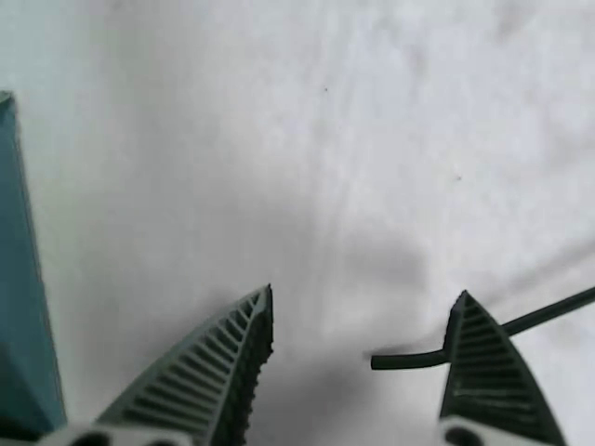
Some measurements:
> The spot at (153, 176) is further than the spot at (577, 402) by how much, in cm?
Around 3 cm.
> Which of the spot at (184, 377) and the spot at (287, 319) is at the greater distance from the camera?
The spot at (287, 319).
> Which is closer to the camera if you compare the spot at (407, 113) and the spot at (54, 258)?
The spot at (407, 113).
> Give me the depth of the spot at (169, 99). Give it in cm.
Around 15 cm.
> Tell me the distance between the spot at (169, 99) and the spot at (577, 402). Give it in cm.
Around 17 cm.
